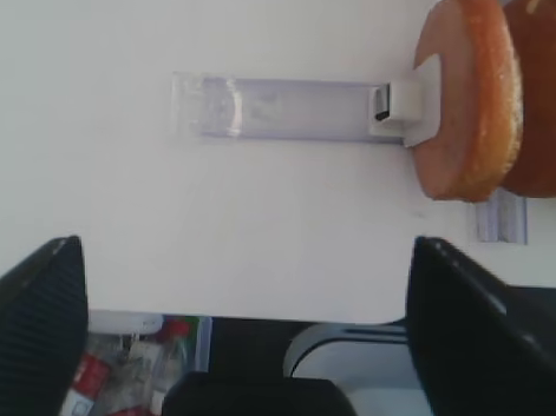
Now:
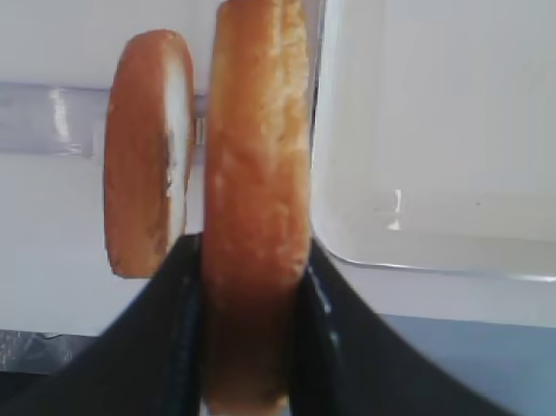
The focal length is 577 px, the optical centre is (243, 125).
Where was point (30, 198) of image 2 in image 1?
[288, 182]
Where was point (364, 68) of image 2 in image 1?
out of view
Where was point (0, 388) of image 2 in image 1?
[252, 383]
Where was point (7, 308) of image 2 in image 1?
[261, 294]
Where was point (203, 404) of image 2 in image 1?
on the gripper
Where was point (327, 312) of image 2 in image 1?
on the gripper
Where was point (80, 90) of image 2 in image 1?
[337, 82]
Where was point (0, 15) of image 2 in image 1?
[271, 24]
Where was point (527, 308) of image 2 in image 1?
out of view
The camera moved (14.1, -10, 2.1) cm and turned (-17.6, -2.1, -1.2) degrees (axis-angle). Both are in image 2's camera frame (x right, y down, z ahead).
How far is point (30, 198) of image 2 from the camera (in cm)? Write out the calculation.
Match in image 1: (288, 182)
Lens distortion: small
With the camera's turn undone = (288, 182) rotated by (17.6, 2.1, 1.2) degrees = (311, 4)
Parallax in x = 311 - 30 = 281 px
Pixels from centre = 311 - 243 = 68 px
Depth = (focal length · move right - pixels from centre · move ahead) / parallax = (577 · 14.1 - 68 · 2.1) / 281 = (8135.7 - 142.8) / 281 = 7992.9 / 281 = 28.4 cm
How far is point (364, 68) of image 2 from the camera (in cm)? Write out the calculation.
Match in image 1: out of view, so can't triangulate
Depth ≈ 26.6 cm
